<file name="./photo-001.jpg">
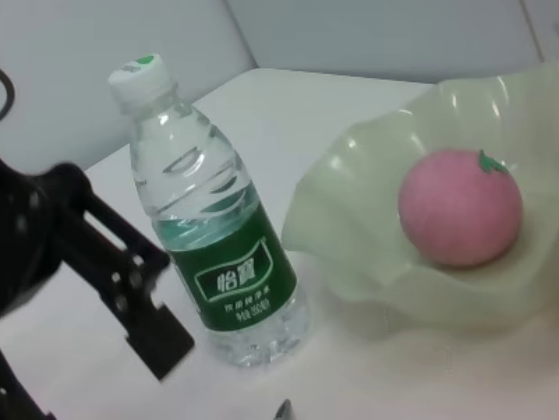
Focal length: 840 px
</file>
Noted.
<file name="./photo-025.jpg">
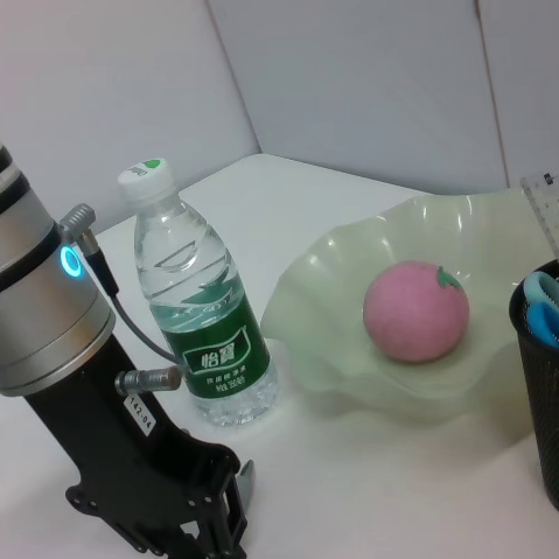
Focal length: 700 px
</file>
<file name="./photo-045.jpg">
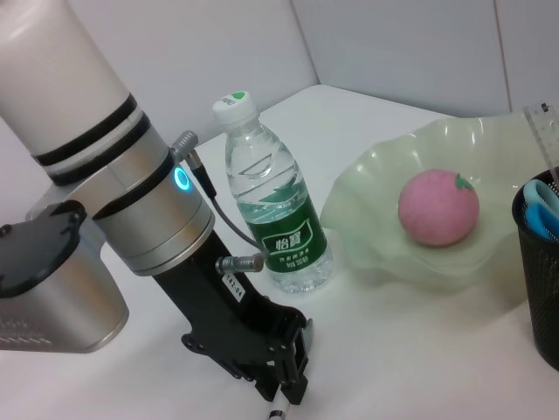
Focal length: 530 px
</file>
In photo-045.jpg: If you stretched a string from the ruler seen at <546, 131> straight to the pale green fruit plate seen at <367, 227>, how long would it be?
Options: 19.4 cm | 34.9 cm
19.4 cm

